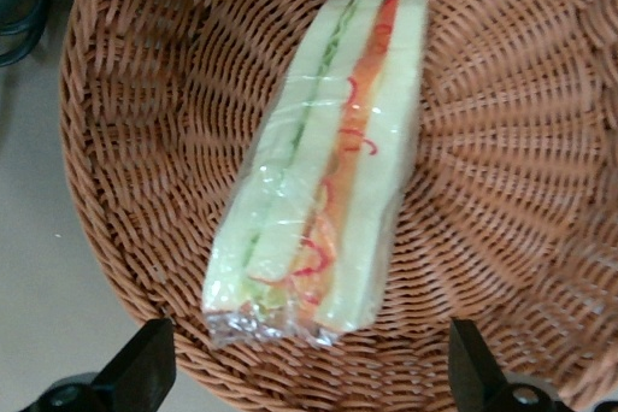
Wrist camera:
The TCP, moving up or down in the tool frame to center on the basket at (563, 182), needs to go 39 mm up.
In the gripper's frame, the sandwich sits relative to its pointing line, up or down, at 55 mm up.
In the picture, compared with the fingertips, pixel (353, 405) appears lower.
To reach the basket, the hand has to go right.
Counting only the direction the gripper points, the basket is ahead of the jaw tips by 65 mm.
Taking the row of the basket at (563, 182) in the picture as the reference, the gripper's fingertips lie below it.
